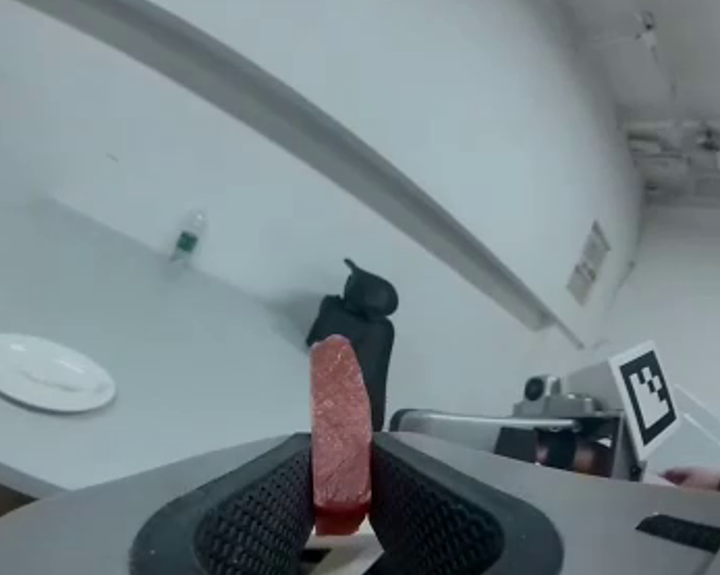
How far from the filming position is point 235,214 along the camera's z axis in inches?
44.17

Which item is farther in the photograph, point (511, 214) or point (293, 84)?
point (511, 214)

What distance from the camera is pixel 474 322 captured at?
6.124 feet

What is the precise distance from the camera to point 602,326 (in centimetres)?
243.7

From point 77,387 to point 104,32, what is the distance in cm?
124.9

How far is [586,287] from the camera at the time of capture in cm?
214.5

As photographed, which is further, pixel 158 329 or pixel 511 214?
pixel 511 214

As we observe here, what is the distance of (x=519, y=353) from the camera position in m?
2.212

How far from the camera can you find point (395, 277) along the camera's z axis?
151.9 centimetres

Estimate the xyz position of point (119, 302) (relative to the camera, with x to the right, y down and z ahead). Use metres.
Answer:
(-0.493, 0.031, 0.540)

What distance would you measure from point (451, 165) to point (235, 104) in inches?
36.29

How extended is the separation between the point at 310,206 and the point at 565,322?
2.028 meters

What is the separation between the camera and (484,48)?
1.226 metres

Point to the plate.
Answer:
[42,372]

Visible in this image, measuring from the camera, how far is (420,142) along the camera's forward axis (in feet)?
3.981

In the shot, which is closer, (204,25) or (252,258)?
(204,25)

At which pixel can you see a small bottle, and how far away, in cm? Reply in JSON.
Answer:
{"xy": [189, 237], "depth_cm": 101.1}

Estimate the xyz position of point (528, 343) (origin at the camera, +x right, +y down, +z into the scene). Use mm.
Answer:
(1267, 421, 2220)

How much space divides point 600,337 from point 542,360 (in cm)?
65.9
